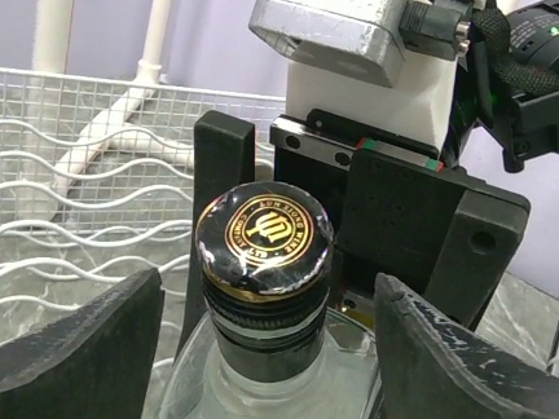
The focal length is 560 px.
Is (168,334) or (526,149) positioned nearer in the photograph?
(526,149)

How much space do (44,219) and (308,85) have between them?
379mm

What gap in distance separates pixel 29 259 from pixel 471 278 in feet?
1.279

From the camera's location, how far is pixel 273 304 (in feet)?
0.394

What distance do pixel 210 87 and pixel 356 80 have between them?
0.761 m

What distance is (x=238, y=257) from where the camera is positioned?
0.122 meters

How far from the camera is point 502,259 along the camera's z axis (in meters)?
0.172

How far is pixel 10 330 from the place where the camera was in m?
0.401

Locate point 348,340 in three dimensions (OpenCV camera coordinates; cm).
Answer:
(2.5, 4.8, 20.3)

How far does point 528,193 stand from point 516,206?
1.951 ft

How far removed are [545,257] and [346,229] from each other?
60.9 centimetres

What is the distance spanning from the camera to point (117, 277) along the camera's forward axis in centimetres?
47.8

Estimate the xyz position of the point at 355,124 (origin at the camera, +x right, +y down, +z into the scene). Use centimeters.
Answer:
(2.7, -3.0, 20.1)

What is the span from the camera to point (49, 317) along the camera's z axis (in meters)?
0.423

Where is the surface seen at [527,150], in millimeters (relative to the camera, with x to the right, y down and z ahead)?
(120, -28, 268)

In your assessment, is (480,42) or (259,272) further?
(480,42)

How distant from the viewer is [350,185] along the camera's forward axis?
20.1 cm

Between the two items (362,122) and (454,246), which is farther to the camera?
(362,122)

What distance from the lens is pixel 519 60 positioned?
259 mm

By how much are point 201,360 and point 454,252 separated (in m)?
0.093

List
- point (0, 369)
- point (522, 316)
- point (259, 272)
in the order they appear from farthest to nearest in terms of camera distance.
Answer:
1. point (522, 316)
2. point (259, 272)
3. point (0, 369)

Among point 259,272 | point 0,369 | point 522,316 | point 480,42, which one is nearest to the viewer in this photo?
point 0,369

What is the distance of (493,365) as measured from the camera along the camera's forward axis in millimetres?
85
